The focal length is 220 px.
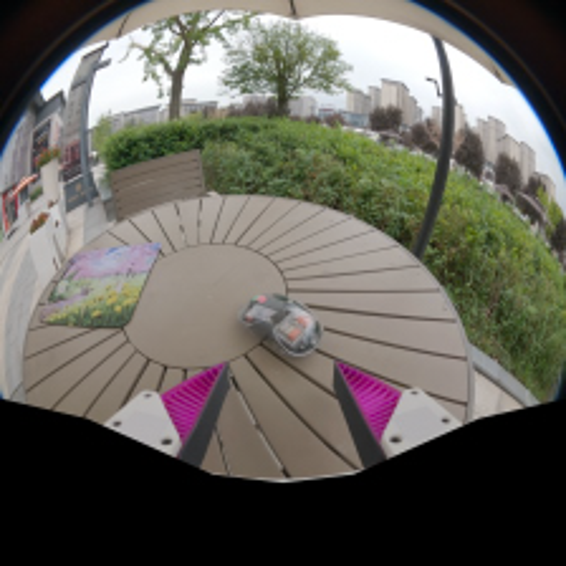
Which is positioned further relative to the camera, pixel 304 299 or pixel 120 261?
pixel 120 261

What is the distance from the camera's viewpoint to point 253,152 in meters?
2.399

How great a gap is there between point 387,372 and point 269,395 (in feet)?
0.439

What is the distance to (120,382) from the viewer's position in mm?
176

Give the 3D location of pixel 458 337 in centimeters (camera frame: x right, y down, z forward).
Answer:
(26.9, 8.5, 24.9)

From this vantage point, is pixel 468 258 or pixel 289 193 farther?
pixel 289 193

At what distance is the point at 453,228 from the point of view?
1.191 m

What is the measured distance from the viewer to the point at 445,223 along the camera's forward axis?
121.6 cm

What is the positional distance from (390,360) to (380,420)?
17.5 cm

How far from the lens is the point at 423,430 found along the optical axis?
0.060 m

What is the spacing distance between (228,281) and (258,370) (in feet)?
0.488

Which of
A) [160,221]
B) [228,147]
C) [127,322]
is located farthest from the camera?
[228,147]

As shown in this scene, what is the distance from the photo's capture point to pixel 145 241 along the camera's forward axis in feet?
1.330

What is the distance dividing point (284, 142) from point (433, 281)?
2917 mm

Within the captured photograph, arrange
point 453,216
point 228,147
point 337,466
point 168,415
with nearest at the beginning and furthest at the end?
point 168,415 < point 337,466 < point 453,216 < point 228,147

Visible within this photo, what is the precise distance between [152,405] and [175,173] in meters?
1.144

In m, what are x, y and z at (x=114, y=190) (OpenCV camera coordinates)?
(-0.813, -0.441, 0.756)

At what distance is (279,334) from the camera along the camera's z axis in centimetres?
22.4

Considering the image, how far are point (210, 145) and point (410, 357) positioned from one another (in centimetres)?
323.6

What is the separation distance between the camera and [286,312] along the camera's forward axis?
0.238 metres

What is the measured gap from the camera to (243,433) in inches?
6.42

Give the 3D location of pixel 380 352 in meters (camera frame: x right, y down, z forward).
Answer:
(0.116, 0.084, 0.237)

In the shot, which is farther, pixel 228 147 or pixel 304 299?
pixel 228 147
